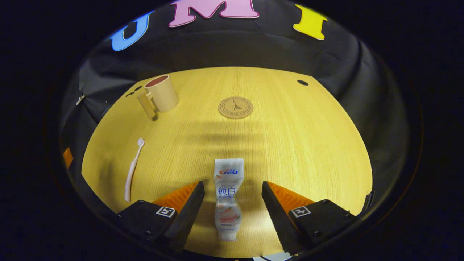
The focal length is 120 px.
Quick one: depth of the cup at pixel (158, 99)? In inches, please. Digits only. 10.2
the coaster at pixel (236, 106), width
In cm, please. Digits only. 9.0
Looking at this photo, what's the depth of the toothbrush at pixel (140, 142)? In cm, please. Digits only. 22.5
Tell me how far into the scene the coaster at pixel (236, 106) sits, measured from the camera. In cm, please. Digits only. 29.6
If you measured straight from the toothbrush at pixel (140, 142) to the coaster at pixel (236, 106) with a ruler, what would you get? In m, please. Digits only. 0.271
